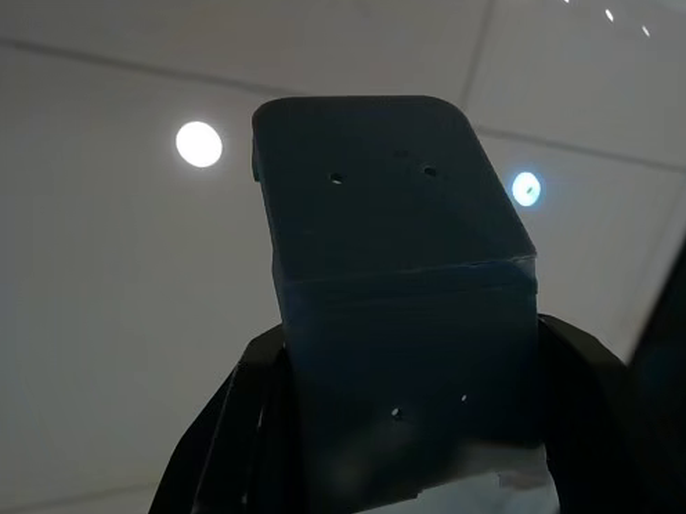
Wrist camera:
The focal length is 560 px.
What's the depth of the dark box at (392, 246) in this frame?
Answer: 9 centimetres
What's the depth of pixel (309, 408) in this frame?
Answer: 9 centimetres
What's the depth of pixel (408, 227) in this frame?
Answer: 9 centimetres
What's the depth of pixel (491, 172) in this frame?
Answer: 10 centimetres
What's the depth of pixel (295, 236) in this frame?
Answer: 9 centimetres
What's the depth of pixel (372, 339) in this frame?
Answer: 9 centimetres
